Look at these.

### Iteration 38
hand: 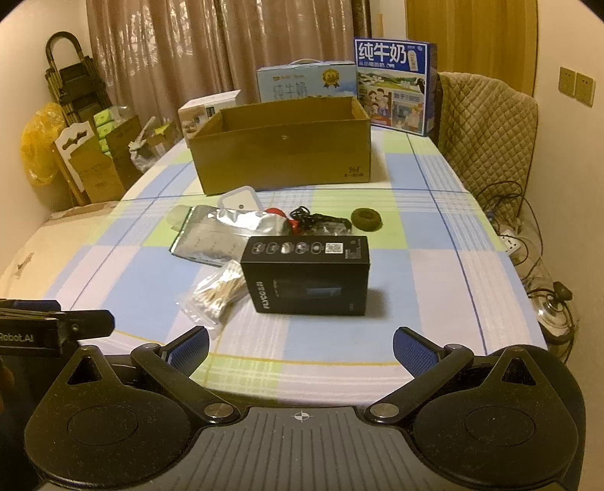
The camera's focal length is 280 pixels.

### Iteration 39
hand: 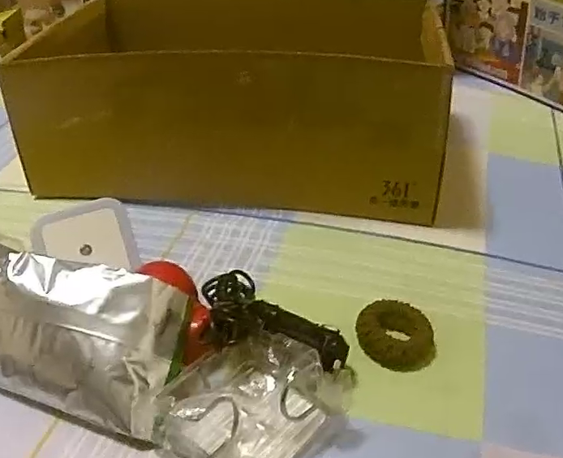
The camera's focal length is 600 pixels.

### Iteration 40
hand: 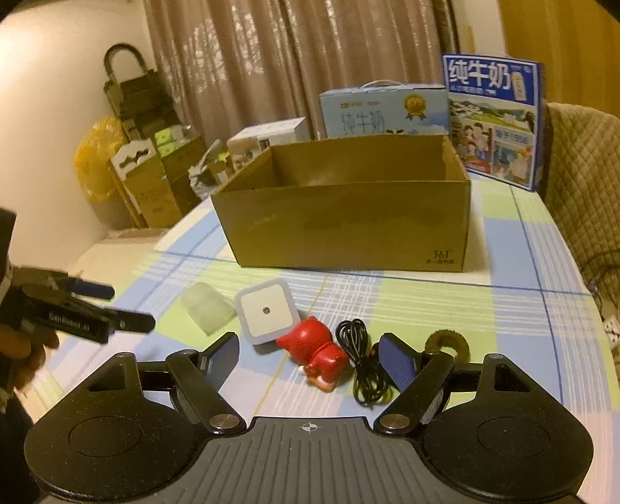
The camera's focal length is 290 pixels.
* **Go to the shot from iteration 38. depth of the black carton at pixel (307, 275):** 27 cm

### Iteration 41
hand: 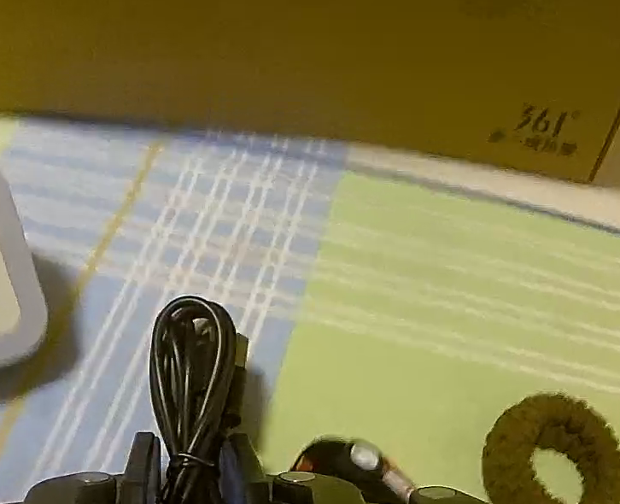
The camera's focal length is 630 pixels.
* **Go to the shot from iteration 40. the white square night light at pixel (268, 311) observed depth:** 31 cm
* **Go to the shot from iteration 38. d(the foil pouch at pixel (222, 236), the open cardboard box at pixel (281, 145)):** 21 cm
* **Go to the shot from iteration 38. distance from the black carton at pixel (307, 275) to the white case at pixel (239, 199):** 22 cm
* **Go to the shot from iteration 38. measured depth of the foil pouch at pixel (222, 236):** 37 cm
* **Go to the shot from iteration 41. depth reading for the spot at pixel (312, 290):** 22 cm
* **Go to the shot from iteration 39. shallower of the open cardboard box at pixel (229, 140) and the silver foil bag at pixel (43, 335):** The silver foil bag
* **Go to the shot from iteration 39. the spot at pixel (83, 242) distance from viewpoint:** 37 cm
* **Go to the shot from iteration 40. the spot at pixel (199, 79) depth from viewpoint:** 150 cm
